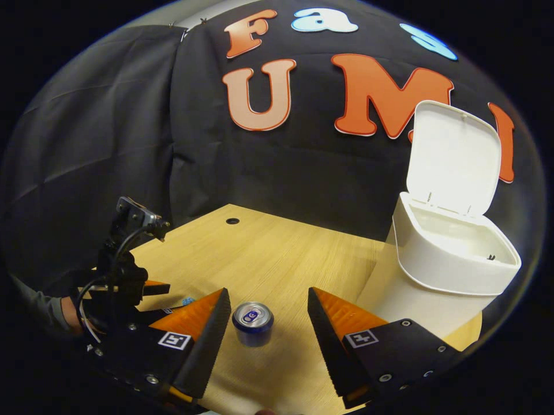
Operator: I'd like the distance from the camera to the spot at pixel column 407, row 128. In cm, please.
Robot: 35.1 cm or so.
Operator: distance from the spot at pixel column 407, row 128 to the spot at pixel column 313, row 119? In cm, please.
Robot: Just about 27.0 cm.
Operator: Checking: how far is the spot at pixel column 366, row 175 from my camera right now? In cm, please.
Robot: The spot at pixel column 366, row 175 sits about 47.9 cm away.
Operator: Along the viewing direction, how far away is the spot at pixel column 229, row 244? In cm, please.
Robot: Depth: 57.3 cm.
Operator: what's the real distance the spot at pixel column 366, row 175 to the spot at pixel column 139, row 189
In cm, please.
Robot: It's about 87.8 cm.
